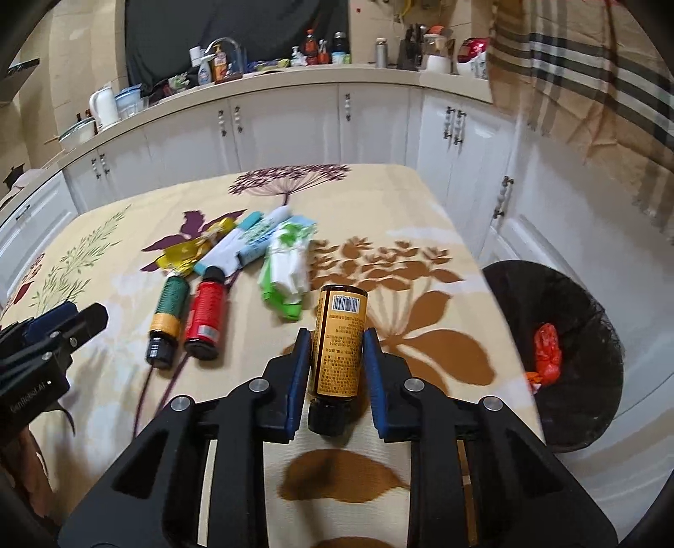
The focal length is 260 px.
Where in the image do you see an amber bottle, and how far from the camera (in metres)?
[340, 312], 0.115 metres

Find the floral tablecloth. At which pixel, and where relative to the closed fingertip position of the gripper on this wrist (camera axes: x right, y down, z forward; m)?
(400,253), offset (0.051, -0.052, 0.083)

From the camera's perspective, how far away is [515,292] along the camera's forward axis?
0.312 meters

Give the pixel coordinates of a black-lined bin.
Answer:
[590, 422]

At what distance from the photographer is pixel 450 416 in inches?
2.44

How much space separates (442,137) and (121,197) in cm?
151.7

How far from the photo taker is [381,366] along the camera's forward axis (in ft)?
0.296

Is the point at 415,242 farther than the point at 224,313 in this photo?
Yes

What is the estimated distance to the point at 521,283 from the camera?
309 mm

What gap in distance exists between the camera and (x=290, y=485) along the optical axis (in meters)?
0.093

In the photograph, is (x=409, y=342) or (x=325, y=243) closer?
(x=409, y=342)

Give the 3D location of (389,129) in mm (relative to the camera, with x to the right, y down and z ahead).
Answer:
(216, -597, 963)

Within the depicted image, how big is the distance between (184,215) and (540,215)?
64.6cm

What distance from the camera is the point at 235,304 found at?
0.591ft

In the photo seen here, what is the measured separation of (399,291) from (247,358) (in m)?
0.113

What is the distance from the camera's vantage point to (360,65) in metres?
1.137

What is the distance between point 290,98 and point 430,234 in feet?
3.024

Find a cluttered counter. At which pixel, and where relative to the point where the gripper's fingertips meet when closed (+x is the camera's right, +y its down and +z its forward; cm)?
[261, 68], offset (-44.2, -120.6, 97.7)

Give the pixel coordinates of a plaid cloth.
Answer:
(590, 84)

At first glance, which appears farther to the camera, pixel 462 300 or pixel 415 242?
pixel 415 242

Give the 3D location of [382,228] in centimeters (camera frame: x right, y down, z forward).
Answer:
(4.1, -4.1, 24.0)

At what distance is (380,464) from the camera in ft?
0.331
